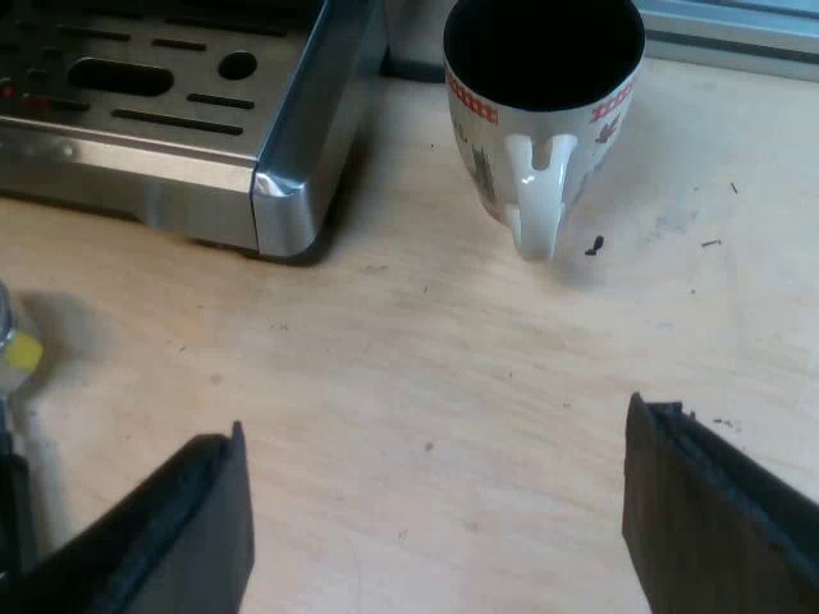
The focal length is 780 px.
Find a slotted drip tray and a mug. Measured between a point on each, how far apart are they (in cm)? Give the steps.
Slotted drip tray: at (154, 90), depth ≈ 38.9 cm
Mug: at (544, 110), depth ≈ 29.8 cm
Gap across the image ≈ 18.2 cm
Depth gap = 38.9 - 29.8 = 9.1 cm
Straight-line distance = √(gap across the image² + depth gap²) = √(18.2² + 9.1²) = 20.3 cm
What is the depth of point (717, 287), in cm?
37.3
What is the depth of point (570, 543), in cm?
31.9
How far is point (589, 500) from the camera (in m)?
0.327
